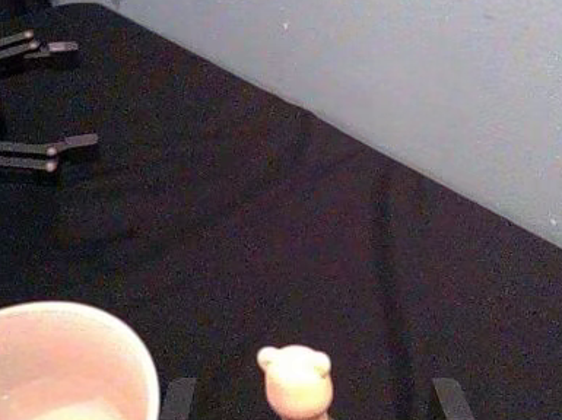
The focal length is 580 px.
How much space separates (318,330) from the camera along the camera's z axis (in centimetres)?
37.0

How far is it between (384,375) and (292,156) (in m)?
0.228

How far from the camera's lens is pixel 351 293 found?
39.2 cm

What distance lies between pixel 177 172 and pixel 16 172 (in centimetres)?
18.8

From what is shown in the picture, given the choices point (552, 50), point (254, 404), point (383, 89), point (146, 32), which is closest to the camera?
point (254, 404)

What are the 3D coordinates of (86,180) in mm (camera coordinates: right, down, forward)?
(-169, -26, 502)

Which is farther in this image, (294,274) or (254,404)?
(294,274)

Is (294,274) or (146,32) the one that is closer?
(294,274)

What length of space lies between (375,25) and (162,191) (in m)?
0.222

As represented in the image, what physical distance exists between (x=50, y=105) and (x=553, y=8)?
0.485m

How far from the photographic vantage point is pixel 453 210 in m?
0.445

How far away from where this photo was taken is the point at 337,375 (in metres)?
0.344

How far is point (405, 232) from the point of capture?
1.415 feet

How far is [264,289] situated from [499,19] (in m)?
0.241

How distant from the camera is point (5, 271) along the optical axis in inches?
16.54

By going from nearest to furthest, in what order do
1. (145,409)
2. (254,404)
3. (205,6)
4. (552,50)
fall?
(145,409) → (254,404) → (552,50) → (205,6)

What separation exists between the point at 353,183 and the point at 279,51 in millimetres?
174

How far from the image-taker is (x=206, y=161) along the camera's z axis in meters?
0.515

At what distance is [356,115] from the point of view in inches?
20.80

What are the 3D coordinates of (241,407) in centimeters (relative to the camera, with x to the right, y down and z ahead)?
(-2.3, 11.4, 33.0)

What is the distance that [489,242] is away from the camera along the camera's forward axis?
41.8cm

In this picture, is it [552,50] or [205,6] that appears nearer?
[552,50]

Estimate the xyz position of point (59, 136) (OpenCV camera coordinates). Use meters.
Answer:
(-0.219, -0.073, 0.569)
